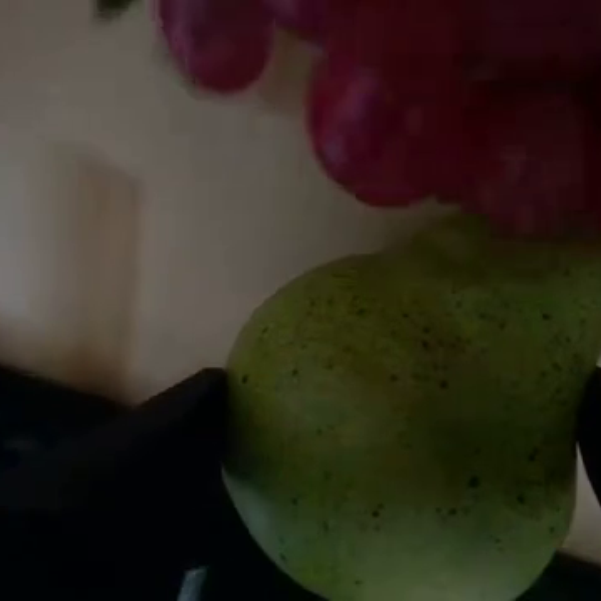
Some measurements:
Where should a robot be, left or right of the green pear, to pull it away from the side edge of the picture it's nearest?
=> Left.
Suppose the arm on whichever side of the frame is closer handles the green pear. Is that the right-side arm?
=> Yes.
